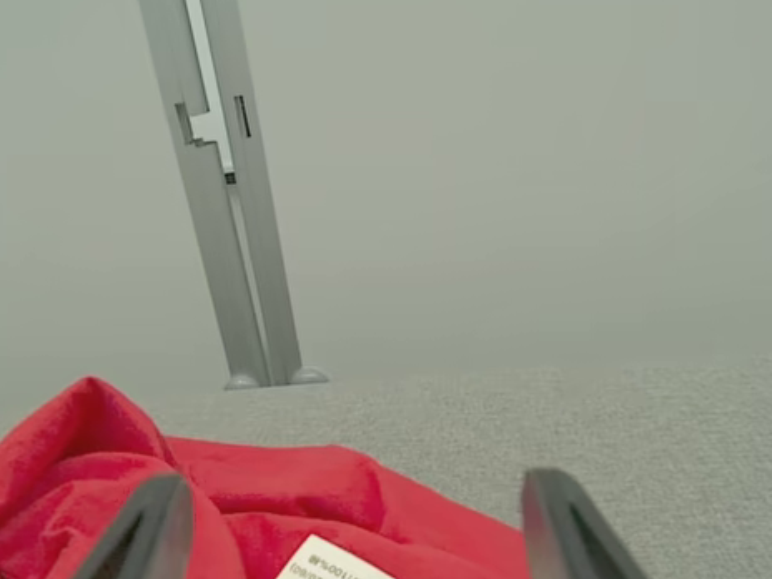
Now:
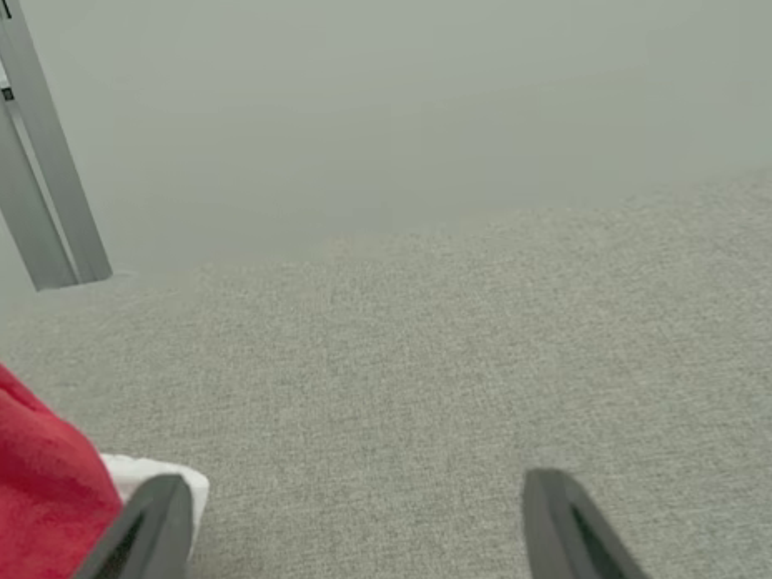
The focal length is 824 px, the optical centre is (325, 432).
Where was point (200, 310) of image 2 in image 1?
[427, 426]
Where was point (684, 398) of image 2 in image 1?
out of view
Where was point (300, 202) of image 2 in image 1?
[487, 319]
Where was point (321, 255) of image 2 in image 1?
[538, 384]
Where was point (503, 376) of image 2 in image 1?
[740, 529]
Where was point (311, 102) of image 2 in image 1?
[511, 229]
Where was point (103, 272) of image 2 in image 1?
[293, 366]
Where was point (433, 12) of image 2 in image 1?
[640, 155]
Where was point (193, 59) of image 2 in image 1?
[406, 183]
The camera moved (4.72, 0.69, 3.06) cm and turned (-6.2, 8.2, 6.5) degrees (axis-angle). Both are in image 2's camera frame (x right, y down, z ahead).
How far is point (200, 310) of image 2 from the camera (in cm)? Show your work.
In image 1: (427, 426)
Lens distortion: small
With the camera's turn undone = (427, 426) rotated by (6.2, -8.2, -6.5) degrees = (303, 332)
Parallax in x = 303 - 200 = 103 px
Pixels from centre = 303 - 325 = -22 px
Depth = (focal length * move right - pixels from centre * move ahead) / parallax = (824 * 4.72 - (-22) * 3.06) / 103 = (3889.28 - (-67.32)) / 103 = 3956.6 / 103 = 38.4 cm
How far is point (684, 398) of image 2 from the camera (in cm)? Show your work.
In image 1: out of view, so can't triangulate
Depth by eye ≈ 27.3 cm
